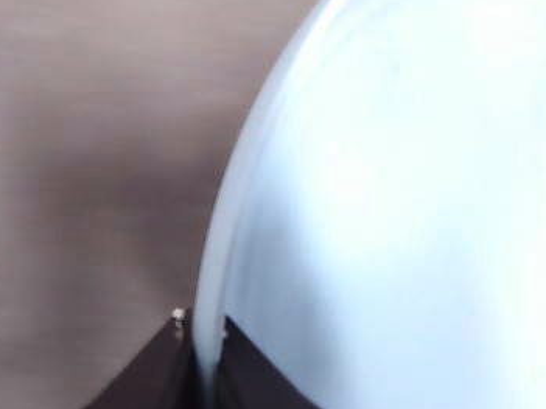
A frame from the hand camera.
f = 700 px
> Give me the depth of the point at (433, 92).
about 17.8 centimeters
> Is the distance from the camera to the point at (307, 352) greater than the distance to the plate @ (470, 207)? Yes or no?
no
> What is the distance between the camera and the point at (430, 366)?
about 18.3 centimeters
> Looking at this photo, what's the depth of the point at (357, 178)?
about 16.6 centimeters
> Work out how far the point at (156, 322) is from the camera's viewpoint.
about 29.0 centimeters
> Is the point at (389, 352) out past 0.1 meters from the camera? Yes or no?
yes
